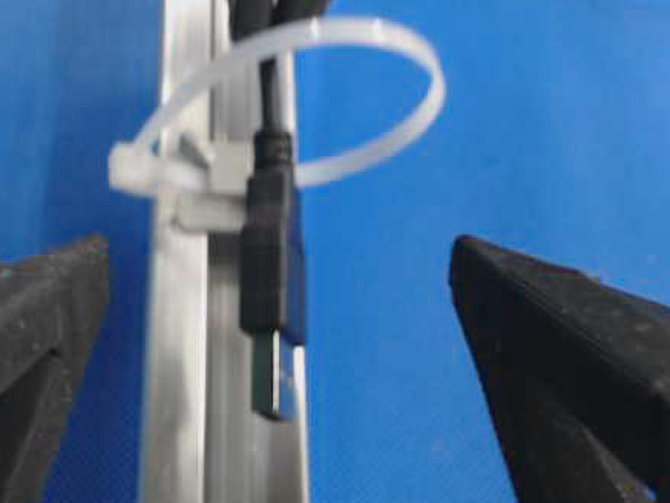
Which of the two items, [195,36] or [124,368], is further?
[195,36]

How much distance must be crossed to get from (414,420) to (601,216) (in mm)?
78

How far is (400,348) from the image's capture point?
8.65 inches

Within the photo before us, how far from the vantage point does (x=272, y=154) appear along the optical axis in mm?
175

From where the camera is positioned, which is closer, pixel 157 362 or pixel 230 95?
pixel 157 362

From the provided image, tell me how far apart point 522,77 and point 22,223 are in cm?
13.9

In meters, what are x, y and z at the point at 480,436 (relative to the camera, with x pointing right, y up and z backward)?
(0.031, -0.040, -0.214)

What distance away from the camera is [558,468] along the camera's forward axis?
124 millimetres

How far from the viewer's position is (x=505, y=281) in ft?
0.426

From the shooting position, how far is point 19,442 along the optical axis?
0.395ft

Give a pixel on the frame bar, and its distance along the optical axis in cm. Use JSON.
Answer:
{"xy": [181, 370], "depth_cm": 17.4}

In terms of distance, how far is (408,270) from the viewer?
230mm

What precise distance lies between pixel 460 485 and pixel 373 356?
0.033 metres

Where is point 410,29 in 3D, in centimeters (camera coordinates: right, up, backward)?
(2.0, 6.0, -26.6)

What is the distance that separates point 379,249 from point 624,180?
2.88 inches

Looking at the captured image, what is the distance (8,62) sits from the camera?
0.754ft

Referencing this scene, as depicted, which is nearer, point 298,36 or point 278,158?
point 298,36

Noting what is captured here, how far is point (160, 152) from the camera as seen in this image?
0.598 feet
